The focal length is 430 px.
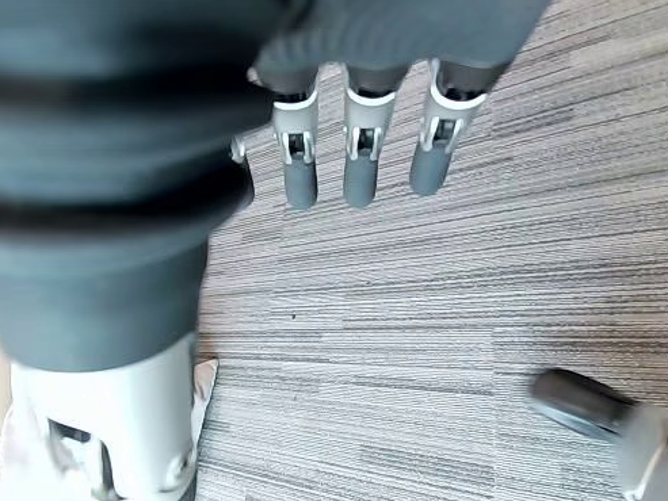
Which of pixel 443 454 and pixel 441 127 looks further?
pixel 443 454

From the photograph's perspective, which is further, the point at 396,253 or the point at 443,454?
the point at 396,253

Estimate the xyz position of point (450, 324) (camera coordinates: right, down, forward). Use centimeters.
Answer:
(18.3, 12.0, 70.8)

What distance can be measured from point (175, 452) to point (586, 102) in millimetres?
801

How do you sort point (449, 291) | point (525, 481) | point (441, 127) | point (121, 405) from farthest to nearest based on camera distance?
1. point (449, 291)
2. point (525, 481)
3. point (441, 127)
4. point (121, 405)

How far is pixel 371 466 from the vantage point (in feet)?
2.273

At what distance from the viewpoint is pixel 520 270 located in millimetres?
684

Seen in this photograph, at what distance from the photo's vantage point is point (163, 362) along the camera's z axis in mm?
57

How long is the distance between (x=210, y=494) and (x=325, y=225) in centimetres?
60.5

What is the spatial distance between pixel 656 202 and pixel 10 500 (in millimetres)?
1088

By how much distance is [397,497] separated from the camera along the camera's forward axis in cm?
65.9

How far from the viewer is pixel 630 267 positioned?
62.3cm

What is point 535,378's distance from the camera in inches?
24.82

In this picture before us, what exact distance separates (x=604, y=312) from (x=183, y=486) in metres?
0.668

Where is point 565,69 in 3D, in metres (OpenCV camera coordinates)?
(0.351, -0.275, 0.747)

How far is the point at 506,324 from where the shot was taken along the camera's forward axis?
670 millimetres

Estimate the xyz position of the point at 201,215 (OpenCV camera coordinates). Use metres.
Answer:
(-0.016, -0.004, 0.051)

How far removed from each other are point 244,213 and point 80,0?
40.53 inches

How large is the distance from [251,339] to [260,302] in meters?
0.083

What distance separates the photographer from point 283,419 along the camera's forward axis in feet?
2.610

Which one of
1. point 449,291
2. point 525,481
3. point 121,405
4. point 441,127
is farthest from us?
point 449,291

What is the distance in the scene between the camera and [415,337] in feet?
2.389

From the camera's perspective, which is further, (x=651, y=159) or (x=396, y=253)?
(x=396, y=253)
